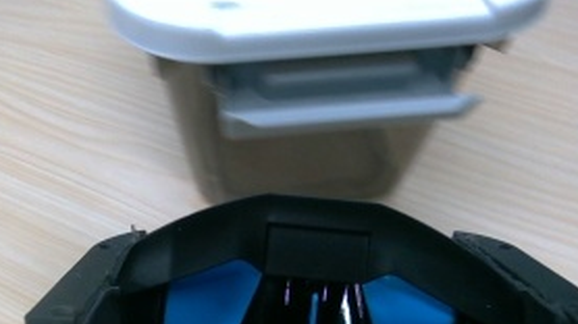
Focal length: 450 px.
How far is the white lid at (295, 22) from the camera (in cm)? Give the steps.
Actual span ~ 13.9 cm
Edge pixels: (115, 22), (527, 22)
Span in the image = 527 - 115 = 412 px
Distance = focal length * actual span / span in the image = 450 * 13.9 / 412 = 15.2 cm
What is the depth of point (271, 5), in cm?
14.7
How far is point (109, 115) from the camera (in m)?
0.313
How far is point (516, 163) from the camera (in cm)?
27.6
